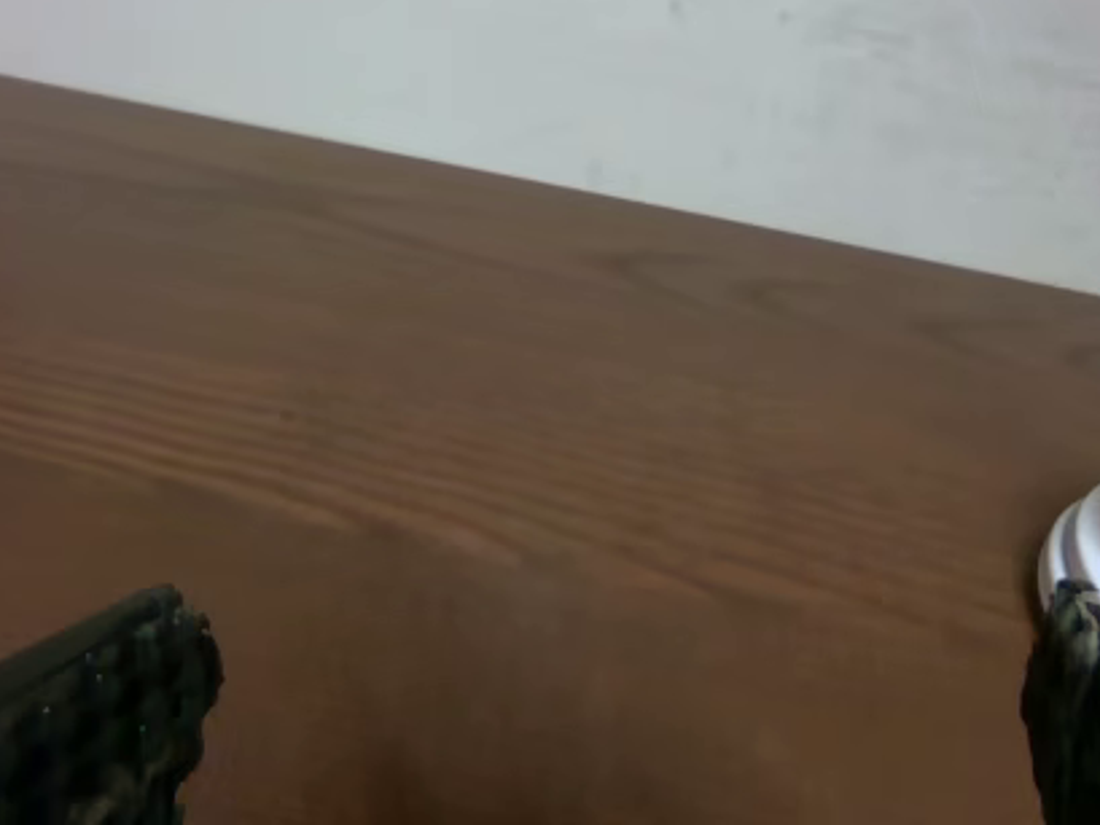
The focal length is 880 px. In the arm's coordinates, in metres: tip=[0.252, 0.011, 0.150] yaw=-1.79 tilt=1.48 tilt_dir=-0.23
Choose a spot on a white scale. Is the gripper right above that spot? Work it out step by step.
White scale: at (1093, 552)
Where the gripper would land: below the picture
Error right in the picture ≈ 0.191 m
Error up in the picture ≈ 0.168 m
Picture right, in the arm's axes = (cos(yaw), sin(yaw)) = (cos(-1.79), sin(-1.79)) = (-0.217, -0.976)
Picture up, in the arm's axes = (-sin(yaw), cos(yaw)) = (0.976, -0.217)
Move = error right × picture right + error up × picture up = 0.191 × (-0.217, -0.976) + 0.168 × (0.976, -0.217) = (0.123, -0.223) m
Target = tip + move = (0.252, 0.011) + (0.123, -0.223) = (0.375, -0.212) m
Distance to move = √(0.123² + (-0.223)²) = 0.255 m
Lined up (within 0.02 m)? 0.255 ≥ 0.02, so no
